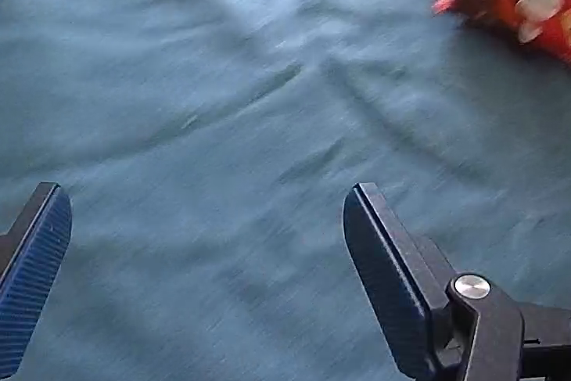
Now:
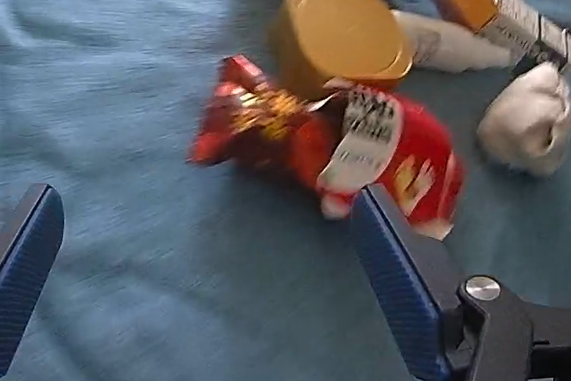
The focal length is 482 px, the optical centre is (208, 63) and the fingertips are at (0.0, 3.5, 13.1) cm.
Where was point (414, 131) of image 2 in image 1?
out of view
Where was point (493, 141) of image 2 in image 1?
out of view
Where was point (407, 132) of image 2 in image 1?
out of view
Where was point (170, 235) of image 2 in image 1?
[427, 56]
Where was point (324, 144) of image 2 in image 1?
out of view
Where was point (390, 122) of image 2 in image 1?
out of view
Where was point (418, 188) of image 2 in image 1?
out of view
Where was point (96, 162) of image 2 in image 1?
[373, 17]
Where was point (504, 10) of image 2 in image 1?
out of view
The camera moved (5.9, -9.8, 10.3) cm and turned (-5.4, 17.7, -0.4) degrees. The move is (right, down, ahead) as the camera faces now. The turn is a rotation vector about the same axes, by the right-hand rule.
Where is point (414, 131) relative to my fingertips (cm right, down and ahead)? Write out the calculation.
In image 1: out of view, so can't triangulate
Depth ~ 19.3 cm
Right of the camera ~ 8.9 cm
Down from the camera ~ 2.9 cm
Offset = (right, down, depth) - fingertips = (8.9, 2.9, 19.3) - (0.0, 3.5, 13.1) = (8.9, -0.6, 6.2) cm
Between the fingers? no
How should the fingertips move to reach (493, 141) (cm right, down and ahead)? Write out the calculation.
In image 1: out of view, so can't triangulate
Depth ~ 23.2 cm
Right of the camera ~ 15.9 cm
Down from the camera ~ 4.3 cm
Offset = (right, down, depth) - fingertips = (15.9, 4.3, 23.2) - (0.0, 3.5, 13.1) = (15.9, 0.8, 10.1) cm
Between the fingers? no
